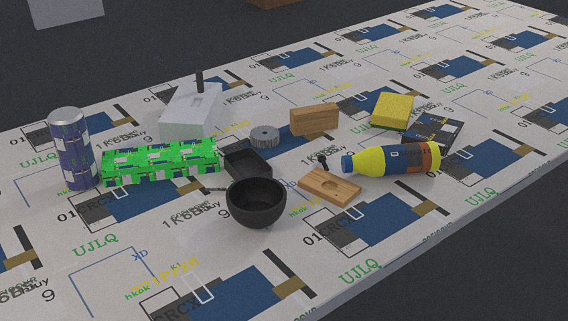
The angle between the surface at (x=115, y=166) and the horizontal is 1°.
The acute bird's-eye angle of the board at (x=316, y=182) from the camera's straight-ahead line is 51°.
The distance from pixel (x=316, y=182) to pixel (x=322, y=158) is 7 cm.
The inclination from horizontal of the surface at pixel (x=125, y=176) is 90°.
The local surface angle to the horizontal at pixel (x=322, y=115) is 90°.
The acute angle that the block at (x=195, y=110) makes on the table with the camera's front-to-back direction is 6°.
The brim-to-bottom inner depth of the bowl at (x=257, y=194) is 4 cm.
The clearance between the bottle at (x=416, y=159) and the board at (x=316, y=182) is 1 cm.
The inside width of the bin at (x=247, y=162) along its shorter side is 5 cm.
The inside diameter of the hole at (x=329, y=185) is 3 cm.
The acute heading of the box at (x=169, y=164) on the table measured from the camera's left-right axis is 14°.
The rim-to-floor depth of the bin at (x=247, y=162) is 2 cm.
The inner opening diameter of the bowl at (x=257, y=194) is 8 cm.
